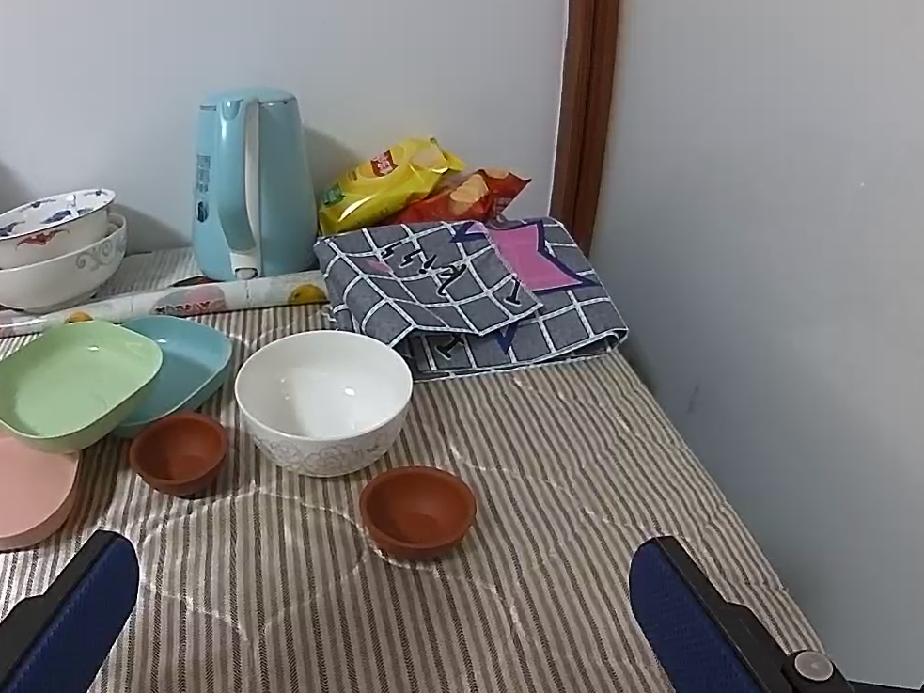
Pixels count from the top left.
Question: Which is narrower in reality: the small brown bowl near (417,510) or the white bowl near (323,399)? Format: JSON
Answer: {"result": "small brown bowl"}

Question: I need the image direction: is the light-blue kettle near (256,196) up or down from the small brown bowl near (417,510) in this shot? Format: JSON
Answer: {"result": "up"}

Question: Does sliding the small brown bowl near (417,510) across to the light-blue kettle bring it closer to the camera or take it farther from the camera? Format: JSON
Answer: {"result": "farther"}

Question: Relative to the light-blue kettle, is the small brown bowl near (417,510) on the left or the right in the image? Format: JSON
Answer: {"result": "right"}

